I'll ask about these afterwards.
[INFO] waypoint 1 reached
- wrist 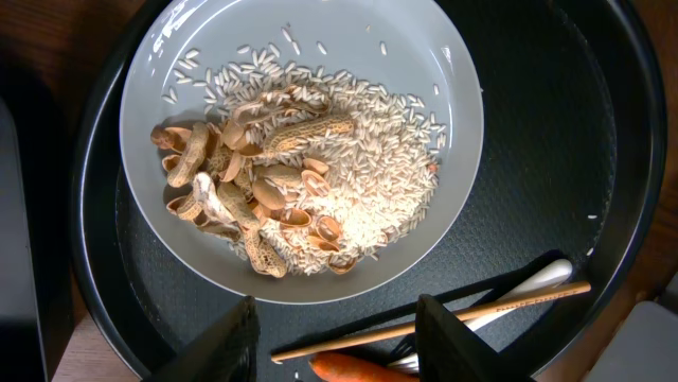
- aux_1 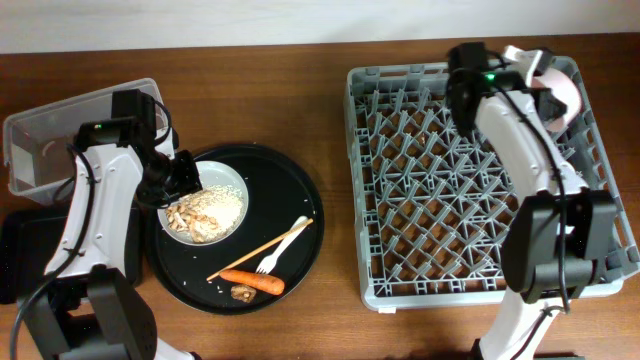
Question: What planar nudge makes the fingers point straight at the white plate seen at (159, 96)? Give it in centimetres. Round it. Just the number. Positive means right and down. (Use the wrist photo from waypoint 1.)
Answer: [-9, -4]

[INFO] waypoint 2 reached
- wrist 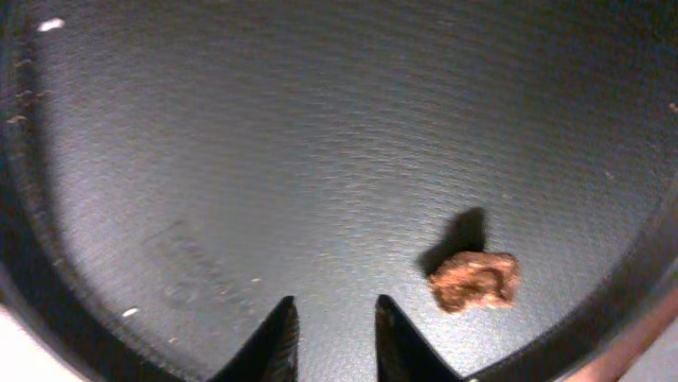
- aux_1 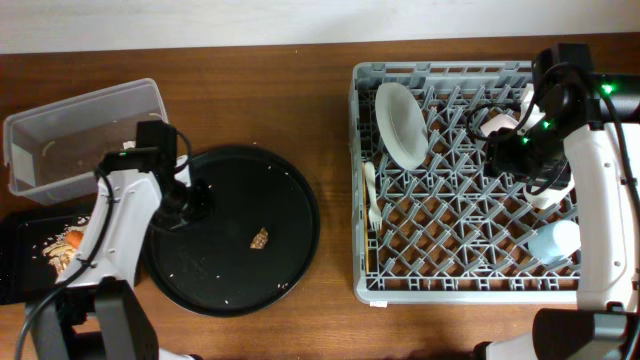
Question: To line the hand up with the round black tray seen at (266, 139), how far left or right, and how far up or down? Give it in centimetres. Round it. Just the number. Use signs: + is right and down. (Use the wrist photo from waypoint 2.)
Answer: [-3, -3]

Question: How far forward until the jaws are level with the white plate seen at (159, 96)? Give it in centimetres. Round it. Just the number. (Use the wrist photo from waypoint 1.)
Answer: 10

